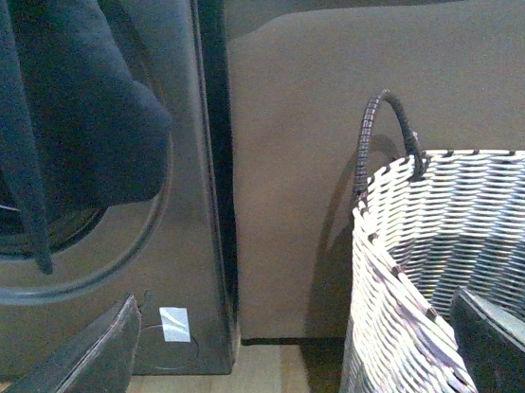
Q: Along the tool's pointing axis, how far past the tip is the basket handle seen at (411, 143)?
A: About 32.0 cm
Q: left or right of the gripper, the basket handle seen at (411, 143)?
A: Right
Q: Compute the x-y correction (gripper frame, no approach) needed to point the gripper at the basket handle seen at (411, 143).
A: 16.2 cm right / 6.8 cm down
